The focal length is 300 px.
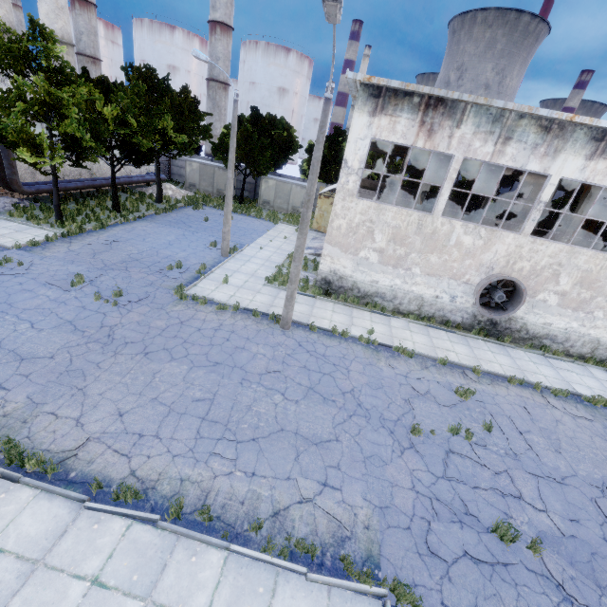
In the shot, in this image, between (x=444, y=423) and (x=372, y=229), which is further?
(x=372, y=229)

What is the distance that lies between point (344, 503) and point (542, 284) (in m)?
14.3

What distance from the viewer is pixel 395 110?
1292cm

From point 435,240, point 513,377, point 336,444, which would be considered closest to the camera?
point 336,444

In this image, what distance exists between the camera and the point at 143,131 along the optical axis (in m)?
21.0

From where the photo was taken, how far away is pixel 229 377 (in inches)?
393

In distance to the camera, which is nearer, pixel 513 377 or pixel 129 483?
pixel 129 483

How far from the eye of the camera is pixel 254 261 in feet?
64.7

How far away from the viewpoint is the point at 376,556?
626 centimetres

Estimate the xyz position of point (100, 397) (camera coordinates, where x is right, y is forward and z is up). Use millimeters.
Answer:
(-5614, 8375, -2604)

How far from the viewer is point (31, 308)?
442 inches

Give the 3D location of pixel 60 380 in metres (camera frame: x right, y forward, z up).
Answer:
(-6.91, 8.62, -2.20)

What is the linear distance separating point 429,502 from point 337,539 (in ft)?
8.65

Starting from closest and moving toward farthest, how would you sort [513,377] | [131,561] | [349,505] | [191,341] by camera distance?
[131,561] → [349,505] → [191,341] → [513,377]

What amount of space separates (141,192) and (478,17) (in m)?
93.7

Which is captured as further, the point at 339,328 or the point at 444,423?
the point at 339,328

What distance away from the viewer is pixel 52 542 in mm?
5477

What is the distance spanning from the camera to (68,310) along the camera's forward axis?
1153 cm

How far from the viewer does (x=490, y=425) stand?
33.7 feet

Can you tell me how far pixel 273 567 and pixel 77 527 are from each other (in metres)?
3.79

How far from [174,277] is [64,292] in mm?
4427

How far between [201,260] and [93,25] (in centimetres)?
9879

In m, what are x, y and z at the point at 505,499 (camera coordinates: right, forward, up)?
(5.31, 7.96, -5.14)
